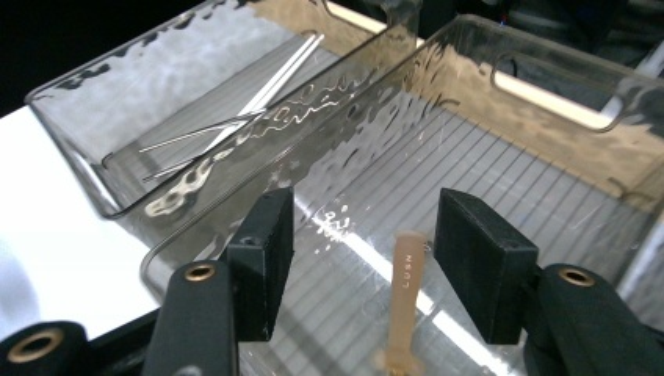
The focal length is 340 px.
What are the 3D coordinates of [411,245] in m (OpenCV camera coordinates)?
(0.050, 0.036, 0.213)

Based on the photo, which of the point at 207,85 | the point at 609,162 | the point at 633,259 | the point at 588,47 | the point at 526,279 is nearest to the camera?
the point at 526,279

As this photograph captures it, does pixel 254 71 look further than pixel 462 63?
Yes

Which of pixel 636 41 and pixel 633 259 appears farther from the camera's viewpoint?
pixel 636 41

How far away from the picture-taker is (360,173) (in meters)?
0.262

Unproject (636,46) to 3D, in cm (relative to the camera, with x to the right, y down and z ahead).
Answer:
(111.2, -51.7, 123.6)

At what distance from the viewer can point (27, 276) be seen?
247 mm

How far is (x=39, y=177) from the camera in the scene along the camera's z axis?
0.302m

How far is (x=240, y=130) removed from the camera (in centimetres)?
19.7

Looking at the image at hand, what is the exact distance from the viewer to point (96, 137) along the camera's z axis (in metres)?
0.288

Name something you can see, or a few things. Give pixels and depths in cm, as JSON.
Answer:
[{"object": "tan utensil handle", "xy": [406, 289], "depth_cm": 20.6}]

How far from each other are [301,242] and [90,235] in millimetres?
168

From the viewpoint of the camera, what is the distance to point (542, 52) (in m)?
0.217

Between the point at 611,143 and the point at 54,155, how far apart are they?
1.483ft

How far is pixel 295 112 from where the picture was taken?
0.221 m

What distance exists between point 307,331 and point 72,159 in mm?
176

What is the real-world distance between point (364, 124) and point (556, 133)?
0.139 metres

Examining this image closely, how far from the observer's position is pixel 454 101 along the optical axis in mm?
283
